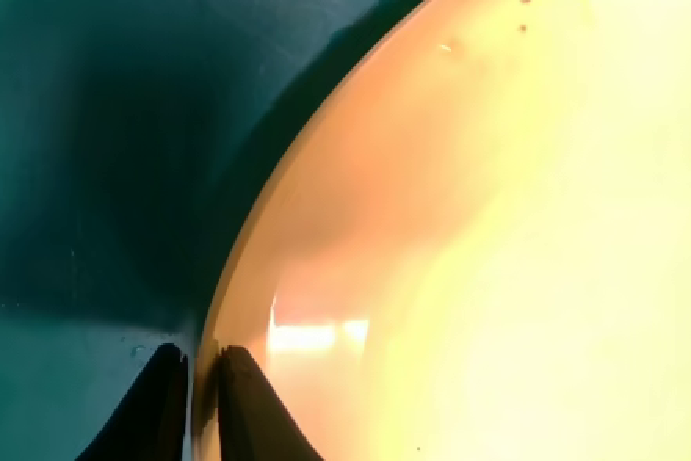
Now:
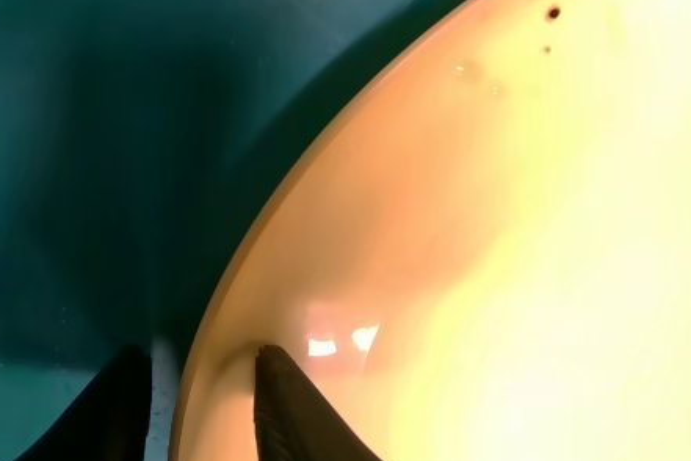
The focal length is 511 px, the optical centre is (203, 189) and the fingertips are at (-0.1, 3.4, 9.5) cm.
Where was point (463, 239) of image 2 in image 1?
[457, 200]
